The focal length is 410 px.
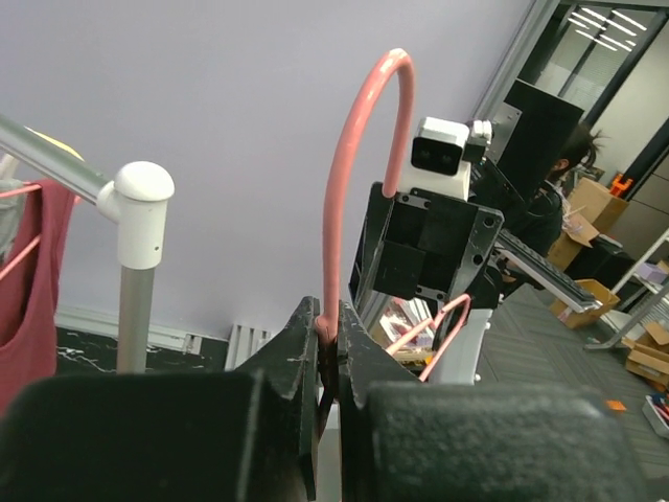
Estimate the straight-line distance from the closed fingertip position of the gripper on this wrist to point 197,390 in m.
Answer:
0.113

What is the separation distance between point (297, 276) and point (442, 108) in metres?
0.448

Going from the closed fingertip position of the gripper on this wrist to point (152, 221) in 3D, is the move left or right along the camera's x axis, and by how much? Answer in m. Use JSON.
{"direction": "left", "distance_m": 0.106}

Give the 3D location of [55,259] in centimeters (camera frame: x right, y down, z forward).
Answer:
(-34.7, 0.6, 50.0)

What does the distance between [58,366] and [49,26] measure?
0.557 metres

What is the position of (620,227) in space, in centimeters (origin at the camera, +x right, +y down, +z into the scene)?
(305.8, -29.4, 433.4)

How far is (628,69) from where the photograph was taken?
4375 millimetres

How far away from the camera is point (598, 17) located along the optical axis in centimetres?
475.1

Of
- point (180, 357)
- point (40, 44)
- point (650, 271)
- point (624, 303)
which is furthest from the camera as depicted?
point (624, 303)

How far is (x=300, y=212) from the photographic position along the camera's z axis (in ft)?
2.652

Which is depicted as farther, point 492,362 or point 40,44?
point 492,362

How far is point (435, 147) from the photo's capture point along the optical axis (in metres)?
0.334

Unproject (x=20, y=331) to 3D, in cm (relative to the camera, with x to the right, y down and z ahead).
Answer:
(-35.0, 8.4, 44.7)

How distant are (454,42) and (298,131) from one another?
292 mm

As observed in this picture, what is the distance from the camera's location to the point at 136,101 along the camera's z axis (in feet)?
2.187

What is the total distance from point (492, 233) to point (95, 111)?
0.666 m

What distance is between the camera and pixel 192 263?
85.0cm

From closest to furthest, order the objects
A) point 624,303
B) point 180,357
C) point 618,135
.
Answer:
point 180,357, point 624,303, point 618,135

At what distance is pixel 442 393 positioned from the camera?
4.0 centimetres

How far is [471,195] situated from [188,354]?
67.8cm

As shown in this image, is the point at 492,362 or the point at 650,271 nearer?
the point at 492,362

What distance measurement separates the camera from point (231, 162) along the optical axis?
73.7 cm

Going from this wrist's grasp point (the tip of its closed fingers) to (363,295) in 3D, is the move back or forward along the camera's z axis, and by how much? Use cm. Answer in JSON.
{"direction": "forward", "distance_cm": 17.7}

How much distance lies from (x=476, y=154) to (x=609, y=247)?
4473 millimetres

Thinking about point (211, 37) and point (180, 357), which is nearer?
point (211, 37)

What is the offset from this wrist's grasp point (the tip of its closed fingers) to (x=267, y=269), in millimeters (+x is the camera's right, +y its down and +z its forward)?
(-146, 12, 728)

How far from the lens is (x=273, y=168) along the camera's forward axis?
0.752 metres
